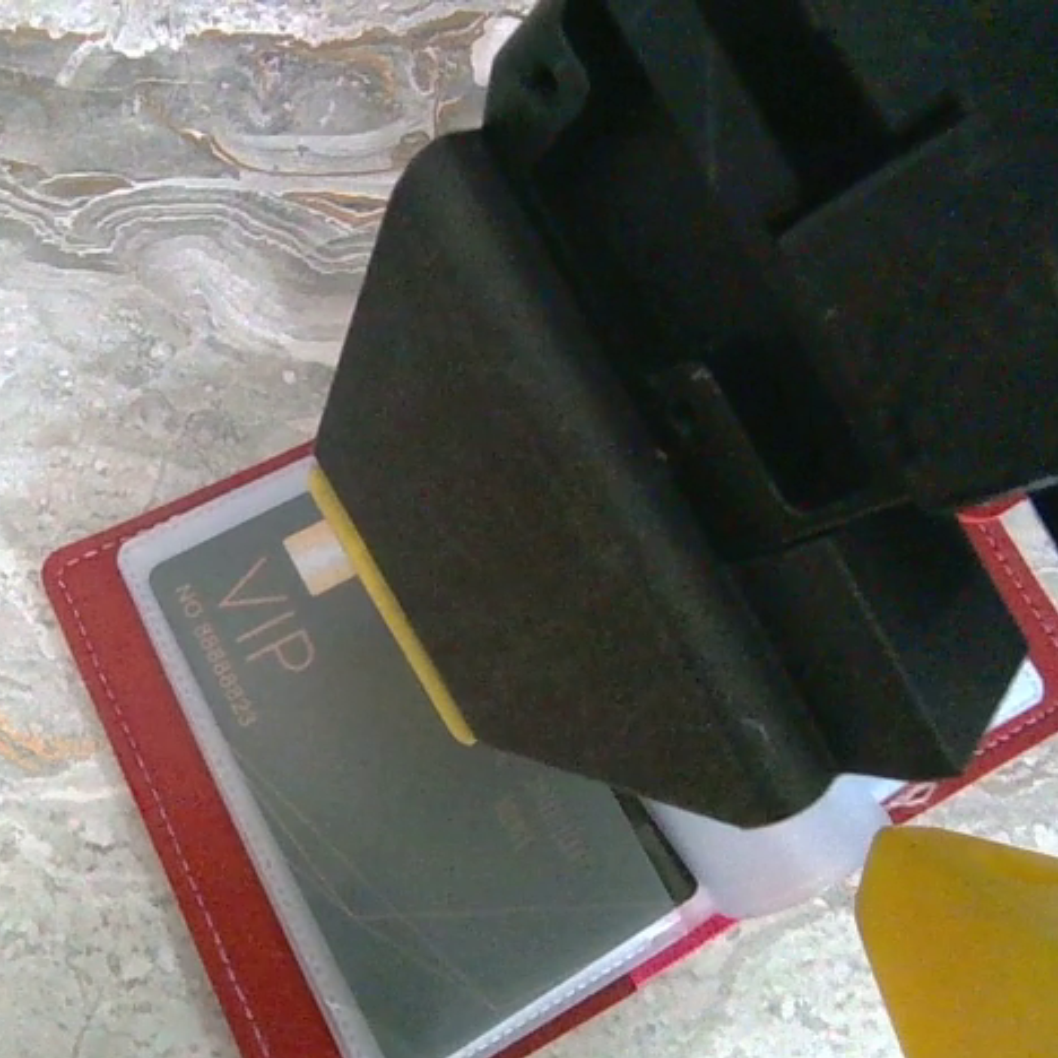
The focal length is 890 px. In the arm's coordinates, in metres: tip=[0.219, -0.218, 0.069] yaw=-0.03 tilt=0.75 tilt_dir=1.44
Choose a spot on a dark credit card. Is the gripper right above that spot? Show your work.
Dark credit card: at (466, 876)
Going straight down, the gripper lands at: (388, 860)
Gap right in the picture ≈ 0.012 m
Gap up in the picture ≈ -0.002 m
Picture right, in the arm's axes = (cos(yaw), sin(yaw)) = (cos(-0.03), sin(-0.03)) = (1.000, -0.030)
Picture up, in the arm's axes = (-sin(yaw), cos(yaw)) = (0.030, 1.000)
Move = gap right × picture right + gap up × picture up = 0.012 × (1.000, -0.030) + (-0.002) × (0.030, 1.000) = (0.012, -0.002) m
Goal = tip + move = (0.219, -0.218) + (0.012, -0.002) = (0.231, -0.220) m
Length of the move = √(0.012² + (-0.002)²) = 0.012 m
Lined up (within 0.02 m)? 0.012 < 0.02, so yes
